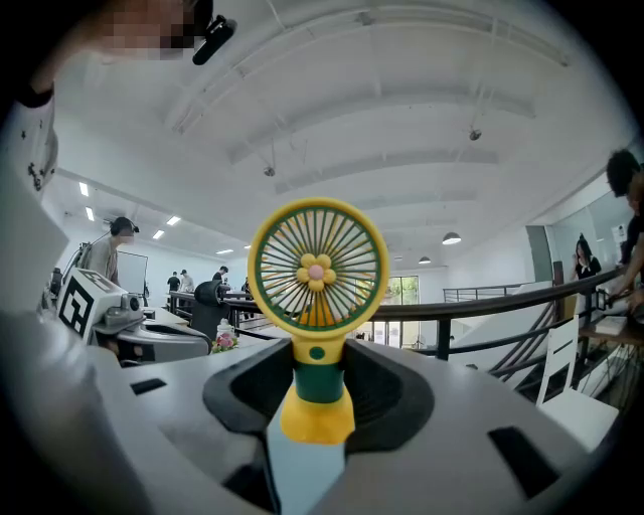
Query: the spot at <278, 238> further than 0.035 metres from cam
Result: yes
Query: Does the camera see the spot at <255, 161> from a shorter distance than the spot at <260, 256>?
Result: no
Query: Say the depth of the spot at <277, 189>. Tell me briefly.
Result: About 3.64 metres.
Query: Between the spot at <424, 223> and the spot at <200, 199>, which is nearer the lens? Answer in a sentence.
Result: It's the spot at <200, 199>.
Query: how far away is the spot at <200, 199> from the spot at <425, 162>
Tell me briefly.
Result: 4.39 metres or so.
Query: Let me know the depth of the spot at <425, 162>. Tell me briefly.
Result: Around 2.49 metres.
